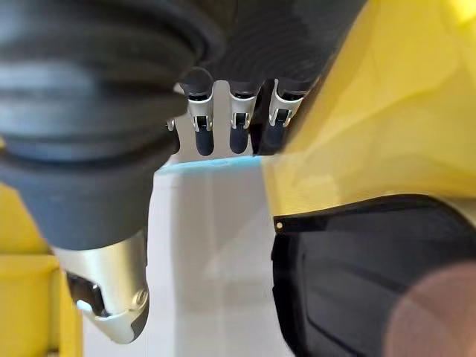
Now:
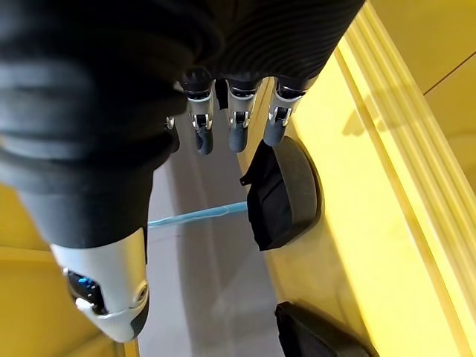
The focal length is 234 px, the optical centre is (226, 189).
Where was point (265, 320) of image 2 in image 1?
[263, 289]
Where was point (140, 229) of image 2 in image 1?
on the gripper
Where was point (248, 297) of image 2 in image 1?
[248, 260]
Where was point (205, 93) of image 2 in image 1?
on the gripper
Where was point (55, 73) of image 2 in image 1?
on the gripper
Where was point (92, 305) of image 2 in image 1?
on the gripper
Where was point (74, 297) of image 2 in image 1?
on the gripper
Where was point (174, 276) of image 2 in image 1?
[164, 231]
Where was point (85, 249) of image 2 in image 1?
on the gripper
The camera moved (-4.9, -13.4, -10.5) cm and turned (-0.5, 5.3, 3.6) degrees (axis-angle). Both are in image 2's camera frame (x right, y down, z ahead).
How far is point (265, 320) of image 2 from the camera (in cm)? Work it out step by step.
In image 1: (263, 289)
Lens distortion: small
Without the rotation = (263, 289) rotated by (0.5, -5.3, -3.6) degrees = (247, 284)
Parallax in y = 284 - 320 = -36 px
Pixels from centre = 284 - 189 = 95 px
Depth = (focal length × move down - pixels from centre × move ahead) / parallax = (234 × (-13.4) - 95 × (-10.5)) / (-36) = (-3135.6 - (-997.5)) / (-36) = -2138.1 / (-36) = 59.4 cm
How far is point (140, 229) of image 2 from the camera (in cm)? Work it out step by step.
In image 1: it moves with the camera, so can't triangulate
Depth by eye ≈ 6.8 cm
